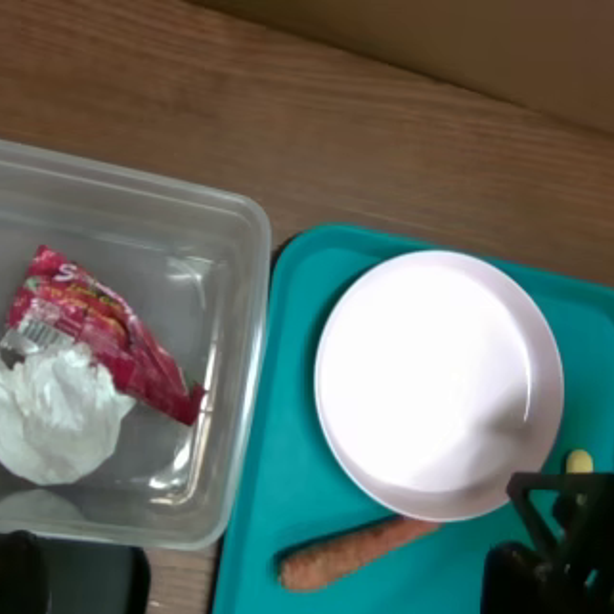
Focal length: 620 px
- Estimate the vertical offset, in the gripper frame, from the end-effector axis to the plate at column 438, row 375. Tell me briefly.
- Move 14.5cm down.
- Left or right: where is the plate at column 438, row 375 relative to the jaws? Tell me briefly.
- Right!
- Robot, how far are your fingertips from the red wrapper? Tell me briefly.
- Close to 32.2cm.
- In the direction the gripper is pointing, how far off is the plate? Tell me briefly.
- I'd say 32.4cm.
